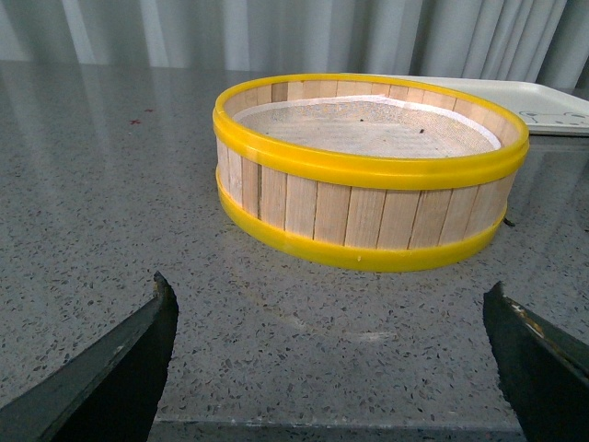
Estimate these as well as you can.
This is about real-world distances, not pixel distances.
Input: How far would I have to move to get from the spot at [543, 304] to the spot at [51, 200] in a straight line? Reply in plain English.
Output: That's roughly 32 centimeters.
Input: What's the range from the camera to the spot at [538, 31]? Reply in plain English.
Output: It's about 67 centimeters away.
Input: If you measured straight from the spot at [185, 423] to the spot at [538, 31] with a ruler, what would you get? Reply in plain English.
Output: approx 84 centimeters
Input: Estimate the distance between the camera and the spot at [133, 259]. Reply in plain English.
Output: I'd estimate 21 centimeters.
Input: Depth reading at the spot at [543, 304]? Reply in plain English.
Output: 19 centimeters from the camera.
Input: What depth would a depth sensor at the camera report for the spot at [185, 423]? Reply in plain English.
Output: It's roughly 13 centimeters from the lens.
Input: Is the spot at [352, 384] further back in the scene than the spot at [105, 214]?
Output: No.
